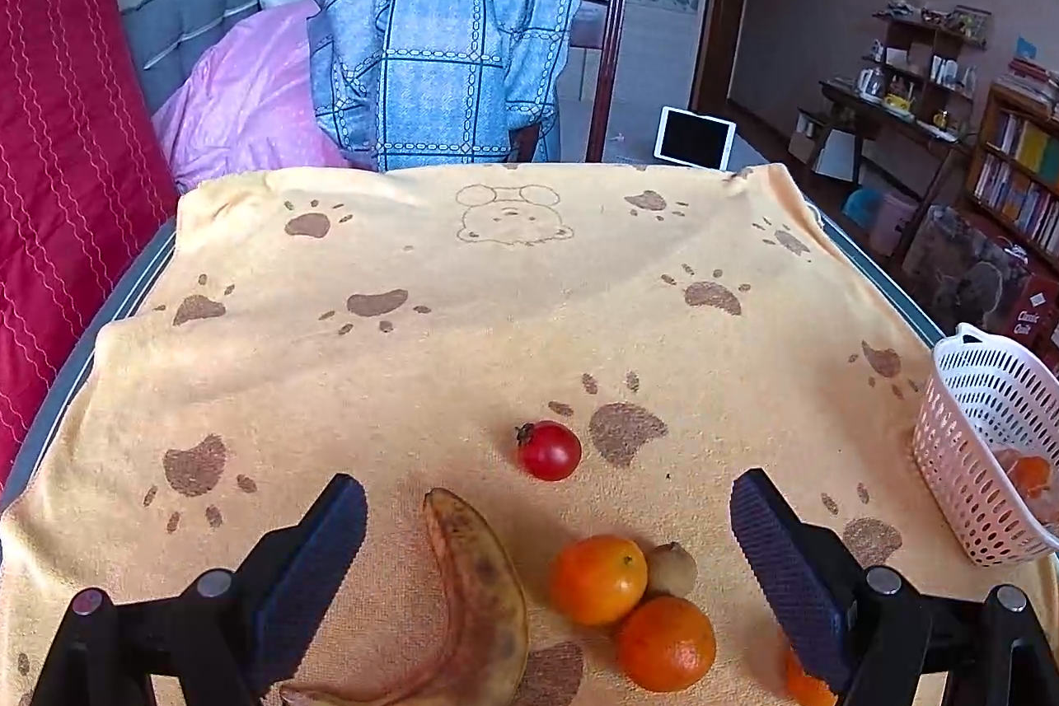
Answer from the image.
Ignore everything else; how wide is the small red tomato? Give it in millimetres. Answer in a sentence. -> I'd say 30 millimetres.
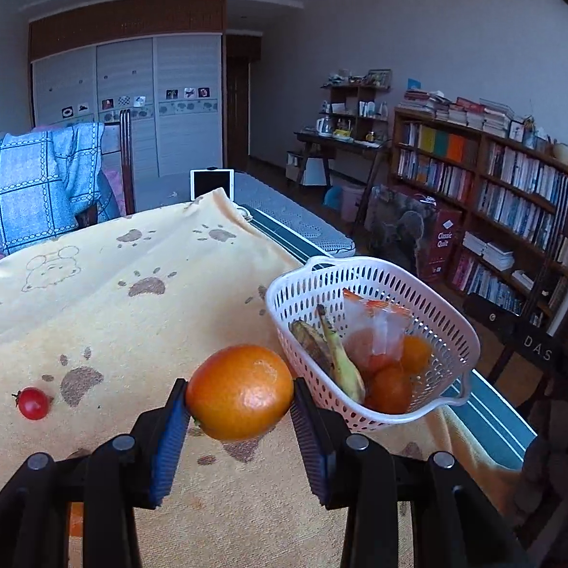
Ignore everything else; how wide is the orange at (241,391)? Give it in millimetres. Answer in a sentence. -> I'd say 38 millimetres.
